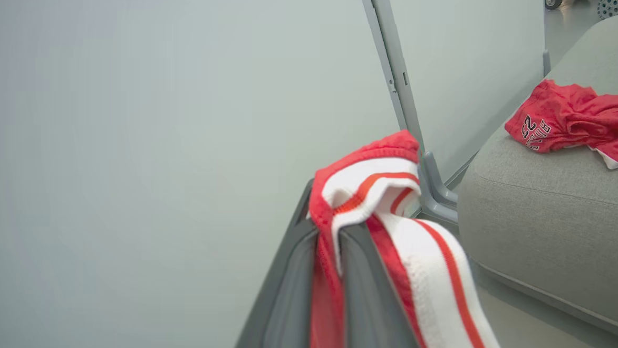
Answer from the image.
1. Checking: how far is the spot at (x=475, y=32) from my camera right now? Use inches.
Maybe 29.8 inches.
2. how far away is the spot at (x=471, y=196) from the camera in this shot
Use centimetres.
The spot at (x=471, y=196) sits about 48.7 centimetres away.
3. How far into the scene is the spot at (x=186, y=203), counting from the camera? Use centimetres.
Roughly 44.2 centimetres.
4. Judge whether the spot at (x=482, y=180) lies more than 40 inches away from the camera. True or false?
false
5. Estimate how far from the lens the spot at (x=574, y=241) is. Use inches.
Depth: 13.7 inches.
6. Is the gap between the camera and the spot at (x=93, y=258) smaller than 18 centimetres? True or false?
false
